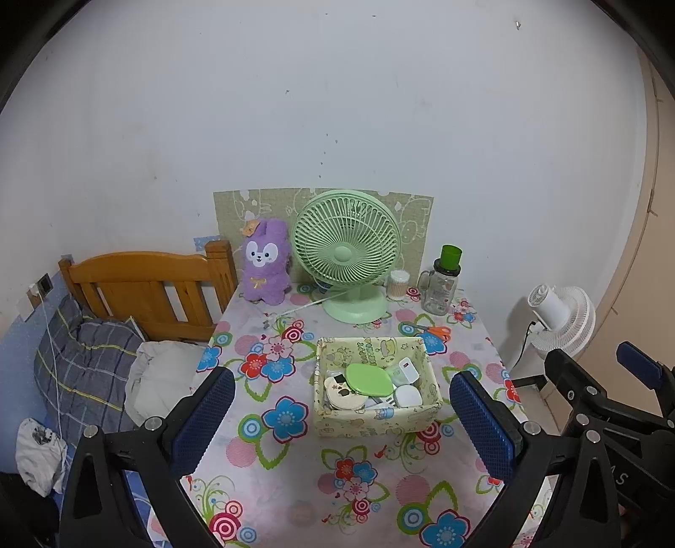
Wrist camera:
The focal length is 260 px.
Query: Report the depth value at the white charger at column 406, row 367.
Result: About 446 mm.
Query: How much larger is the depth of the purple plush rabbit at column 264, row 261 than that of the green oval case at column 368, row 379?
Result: 196 mm, approximately.
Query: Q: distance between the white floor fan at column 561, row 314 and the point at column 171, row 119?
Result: It comes to 1322 mm.
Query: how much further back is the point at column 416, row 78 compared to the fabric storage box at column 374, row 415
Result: About 98 mm.
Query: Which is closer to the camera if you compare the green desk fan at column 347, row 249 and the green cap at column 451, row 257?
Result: That would be the green desk fan.
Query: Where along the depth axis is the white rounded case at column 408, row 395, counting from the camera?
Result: Depth: 421 mm.
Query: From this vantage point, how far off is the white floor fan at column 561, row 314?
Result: Around 633 mm.
